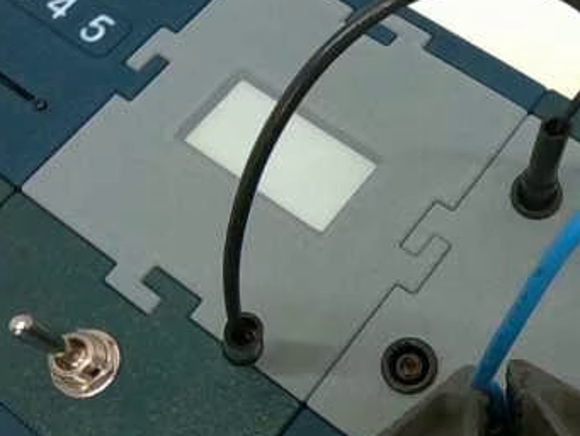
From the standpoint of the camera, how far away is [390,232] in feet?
0.618

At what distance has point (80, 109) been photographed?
0.730 feet

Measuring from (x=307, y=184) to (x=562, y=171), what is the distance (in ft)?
0.226

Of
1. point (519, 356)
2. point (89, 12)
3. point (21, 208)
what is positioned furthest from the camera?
point (89, 12)

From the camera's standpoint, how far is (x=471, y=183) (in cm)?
19.0

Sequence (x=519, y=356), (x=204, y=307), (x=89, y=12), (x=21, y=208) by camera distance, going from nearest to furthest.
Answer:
(x=519, y=356) → (x=204, y=307) → (x=21, y=208) → (x=89, y=12)

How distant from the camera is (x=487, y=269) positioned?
0.179 meters

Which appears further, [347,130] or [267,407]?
[347,130]

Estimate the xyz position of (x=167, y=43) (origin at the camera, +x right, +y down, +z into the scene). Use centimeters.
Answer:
(-3.3, -5.0, 22.7)

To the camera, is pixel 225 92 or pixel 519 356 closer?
pixel 519 356

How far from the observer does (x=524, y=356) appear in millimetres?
167

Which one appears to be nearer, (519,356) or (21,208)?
(519,356)

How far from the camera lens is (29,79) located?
9.05 inches

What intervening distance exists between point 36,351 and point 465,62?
0.447 ft

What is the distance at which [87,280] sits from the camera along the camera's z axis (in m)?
0.200

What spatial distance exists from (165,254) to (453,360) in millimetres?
79

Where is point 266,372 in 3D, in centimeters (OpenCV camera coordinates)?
(-0.5, 3.8, 18.0)

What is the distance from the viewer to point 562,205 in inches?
7.14

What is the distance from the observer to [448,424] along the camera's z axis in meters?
0.100

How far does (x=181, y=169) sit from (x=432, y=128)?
0.069 metres

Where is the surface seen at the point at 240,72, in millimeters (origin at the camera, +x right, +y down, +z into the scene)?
(-12, -41, 218)

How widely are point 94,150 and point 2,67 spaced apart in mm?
42

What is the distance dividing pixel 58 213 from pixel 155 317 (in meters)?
0.041
